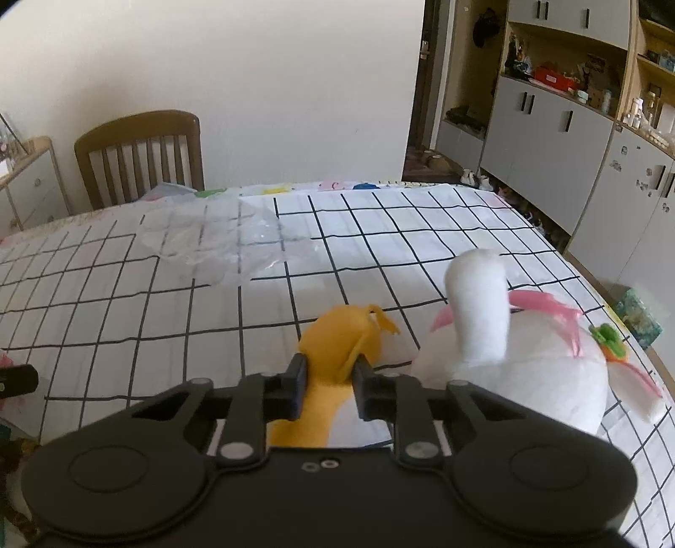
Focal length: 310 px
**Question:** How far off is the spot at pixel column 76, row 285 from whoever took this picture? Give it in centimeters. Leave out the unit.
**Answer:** 22.2

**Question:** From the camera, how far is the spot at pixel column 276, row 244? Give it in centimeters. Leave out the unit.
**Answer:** 27.4

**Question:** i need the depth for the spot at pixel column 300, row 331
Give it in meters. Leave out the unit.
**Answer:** 0.207

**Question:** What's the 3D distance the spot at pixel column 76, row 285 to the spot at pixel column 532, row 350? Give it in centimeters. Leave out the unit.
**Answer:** 33.7

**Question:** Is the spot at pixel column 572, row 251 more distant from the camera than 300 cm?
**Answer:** no

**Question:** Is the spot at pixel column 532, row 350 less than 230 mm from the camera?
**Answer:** yes

